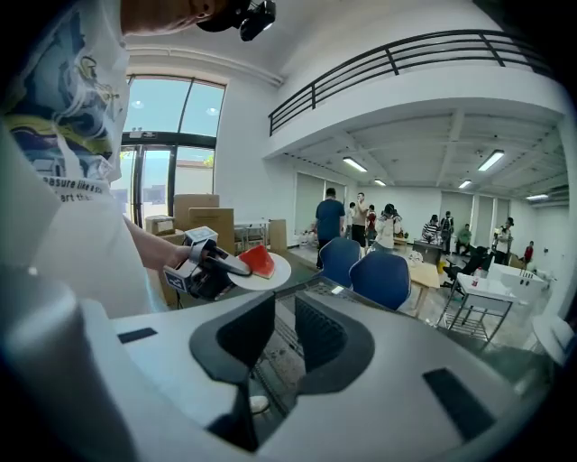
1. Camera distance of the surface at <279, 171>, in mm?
~3829 mm
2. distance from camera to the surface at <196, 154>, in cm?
~266 cm
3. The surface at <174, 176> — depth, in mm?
~2432 mm
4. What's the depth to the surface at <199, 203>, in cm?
~196 cm
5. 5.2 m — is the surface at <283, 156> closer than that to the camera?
Yes
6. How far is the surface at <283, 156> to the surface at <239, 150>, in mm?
~1322 mm
